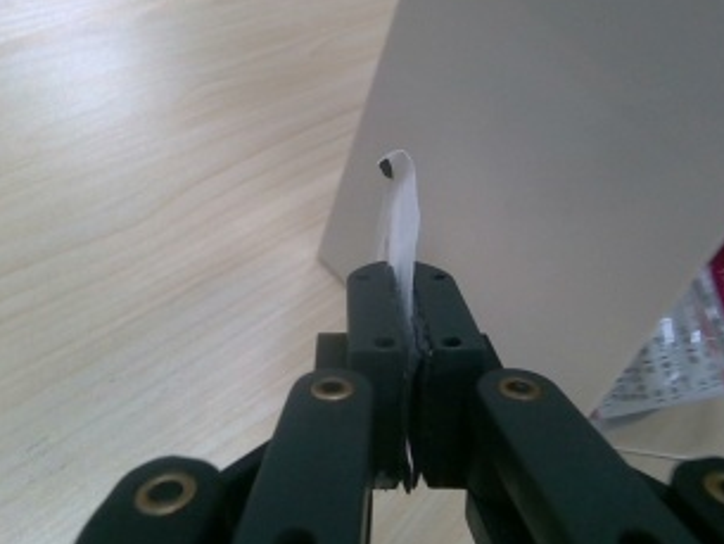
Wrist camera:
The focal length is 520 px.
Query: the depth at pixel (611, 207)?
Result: 12.5cm
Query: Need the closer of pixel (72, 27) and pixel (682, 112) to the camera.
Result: pixel (682, 112)
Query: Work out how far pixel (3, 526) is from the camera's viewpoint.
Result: 14.4cm
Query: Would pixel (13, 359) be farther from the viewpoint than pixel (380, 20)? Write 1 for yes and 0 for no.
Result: 0
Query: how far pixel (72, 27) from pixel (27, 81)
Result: 5.0cm
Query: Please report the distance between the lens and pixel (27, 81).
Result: 24.0cm
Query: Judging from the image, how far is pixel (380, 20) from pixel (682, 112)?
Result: 29.7cm
